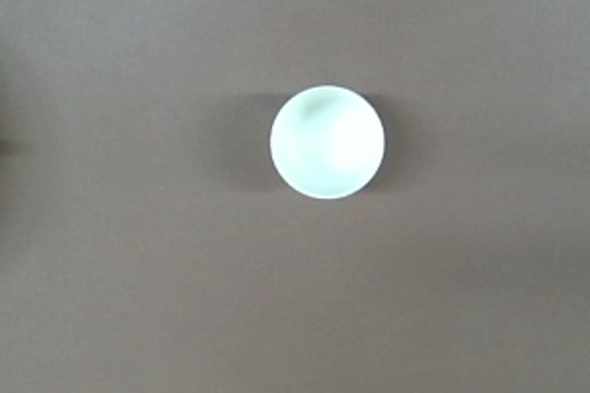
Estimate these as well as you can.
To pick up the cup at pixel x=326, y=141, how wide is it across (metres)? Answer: 0.078 metres
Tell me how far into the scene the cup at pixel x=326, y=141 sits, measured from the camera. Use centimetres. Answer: 54.6 centimetres
